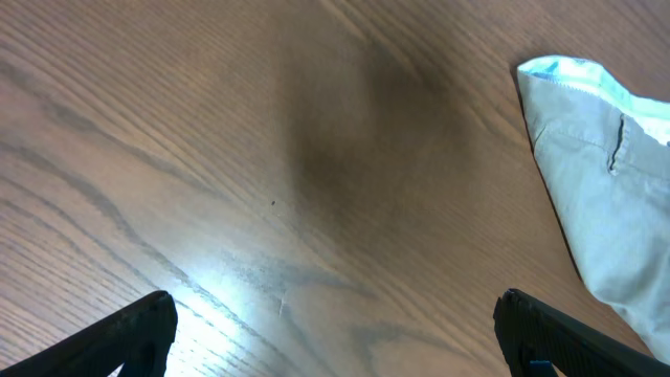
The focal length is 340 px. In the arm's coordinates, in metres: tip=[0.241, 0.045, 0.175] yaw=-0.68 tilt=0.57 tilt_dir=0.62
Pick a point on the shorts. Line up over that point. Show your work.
Shorts: at (606, 199)
Where the gripper would land: (297, 251)
Gap right in the picture ≈ 0.294 m
Gap up in the picture ≈ 0.048 m
Picture right, in the arm's axes = (cos(yaw), sin(yaw)) = (cos(-0.68), sin(-0.68)) = (0.778, -0.629)
Picture up, in the arm's axes = (-sin(yaw), cos(yaw)) = (0.629, 0.778)
Move = gap right × picture right + gap up × picture up = 0.294 × (0.778, -0.629) + 0.048 × (0.629, 0.778) = (0.259, -0.148) m
Goal = tip + move = (0.241, 0.045) + (0.259, -0.148) = (0.500, -0.103) m
Length of the move = √(0.259² + (-0.148)²) = 0.298 m
Lined up before the move (within 0.02 m)? 0.298 ≥ 0.02, so no
